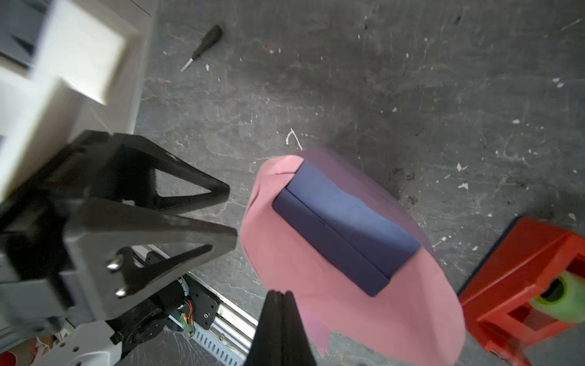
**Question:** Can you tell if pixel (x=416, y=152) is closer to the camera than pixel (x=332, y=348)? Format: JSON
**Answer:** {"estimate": true}

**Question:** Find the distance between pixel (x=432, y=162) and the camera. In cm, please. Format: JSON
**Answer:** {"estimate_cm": 28.7}

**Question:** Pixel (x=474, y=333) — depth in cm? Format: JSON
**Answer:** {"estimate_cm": 24.6}

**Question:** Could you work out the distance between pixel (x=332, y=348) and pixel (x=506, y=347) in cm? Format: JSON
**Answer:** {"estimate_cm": 22.5}

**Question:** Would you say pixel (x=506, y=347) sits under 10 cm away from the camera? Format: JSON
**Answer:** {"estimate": false}

